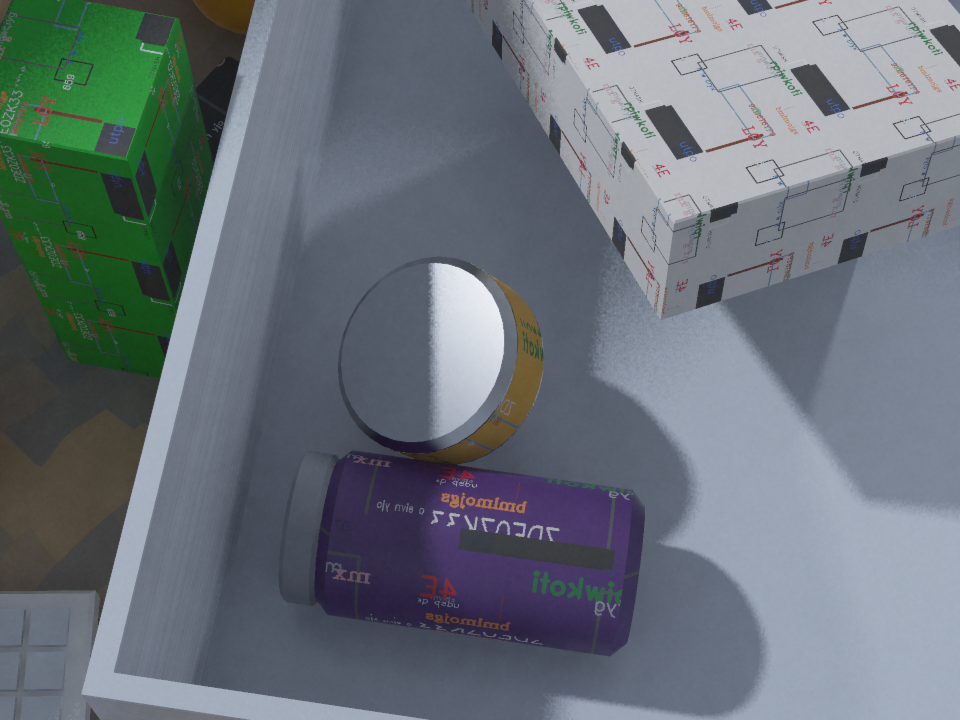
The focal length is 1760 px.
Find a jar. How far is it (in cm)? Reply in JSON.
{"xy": [463, 550], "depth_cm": 70.4}
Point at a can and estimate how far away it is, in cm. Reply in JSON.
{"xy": [440, 361], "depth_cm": 72.7}
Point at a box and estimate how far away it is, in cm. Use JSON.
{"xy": [101, 173], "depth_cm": 64.7}
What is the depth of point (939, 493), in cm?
78.9
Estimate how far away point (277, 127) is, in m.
0.73
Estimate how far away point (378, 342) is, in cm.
74.2
